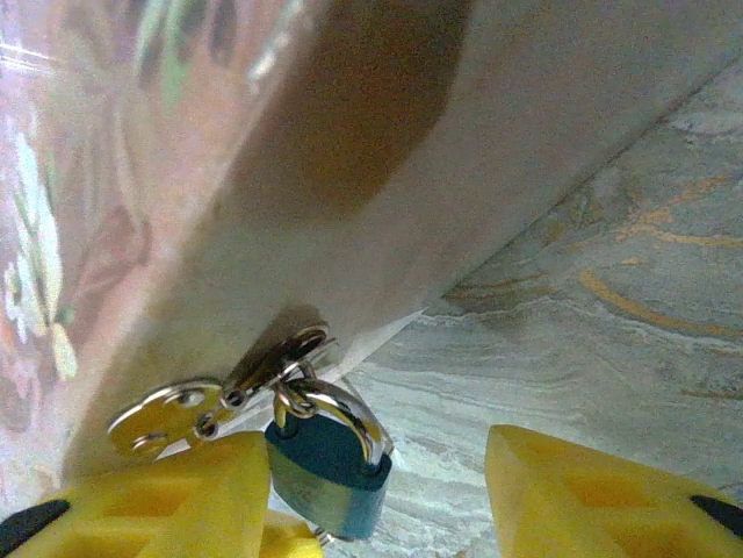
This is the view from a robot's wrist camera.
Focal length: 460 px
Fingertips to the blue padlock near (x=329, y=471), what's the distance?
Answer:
11mm.
